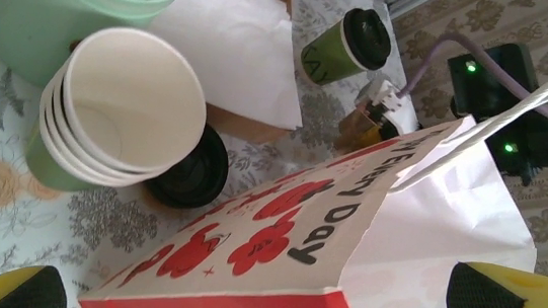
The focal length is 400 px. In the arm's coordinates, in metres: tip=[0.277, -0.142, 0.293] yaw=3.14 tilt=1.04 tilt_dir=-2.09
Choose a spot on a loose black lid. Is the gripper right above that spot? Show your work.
Loose black lid: pixel (188, 170)
Spot straight below the gripper: (11, 297)
Error right in the image ≈ 0.134 m
Error up in the image ≈ 0.120 m
Image right, in the arm's axes = (cos(yaw), sin(yaw)) = (cos(3.14), sin(3.14)) = (-1.000, 0.002)
Image up, in the arm's axes = (-sin(yaw), cos(yaw)) = (-0.002, -1.000)
Move = error right * image right + error up * image up = 0.134 * (-1.000, 0.002) + 0.120 * (-0.002, -1.000) = (-0.134, -0.120) m
Target = tip + move = (0.277, -0.142) + (-0.134, -0.120) = (0.143, -0.262) m
Distance to move = sqrt((-0.134)^2 + (-0.120)^2) = 0.180 m
Lined up (within 0.02 m)? 0.180 >= 0.02, so no
